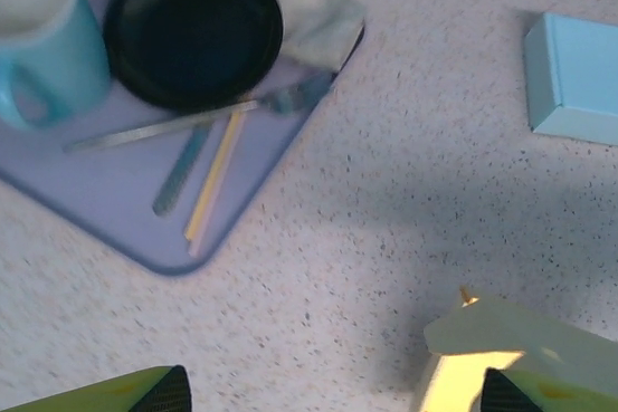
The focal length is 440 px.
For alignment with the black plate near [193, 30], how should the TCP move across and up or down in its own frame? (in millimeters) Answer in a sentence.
It's 124 mm left and 57 mm up in the gripper's frame.
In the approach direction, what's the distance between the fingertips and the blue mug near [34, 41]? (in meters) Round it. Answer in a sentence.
The gripper's remaining advance to be level with the blue mug near [34, 41] is 0.21 m.
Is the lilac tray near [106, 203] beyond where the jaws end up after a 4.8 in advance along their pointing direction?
Yes.
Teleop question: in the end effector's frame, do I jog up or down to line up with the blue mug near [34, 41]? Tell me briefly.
It's up in the gripper's frame.
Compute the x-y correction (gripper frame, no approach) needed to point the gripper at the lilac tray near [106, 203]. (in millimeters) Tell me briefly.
Move 180 mm left and 62 mm down.
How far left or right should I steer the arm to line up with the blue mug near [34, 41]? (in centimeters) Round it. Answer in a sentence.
Taken left-right from the claw, the blue mug near [34, 41] is located 18 cm left.
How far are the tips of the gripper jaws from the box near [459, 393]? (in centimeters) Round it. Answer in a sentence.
The Euclidean distance from the gripper fingertips to the box near [459, 393] is 27 cm.
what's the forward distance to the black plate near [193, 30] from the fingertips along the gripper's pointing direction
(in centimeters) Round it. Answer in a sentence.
Only counting the approach direction, the black plate near [193, 30] is forward of the fingertip plane by 34 cm.
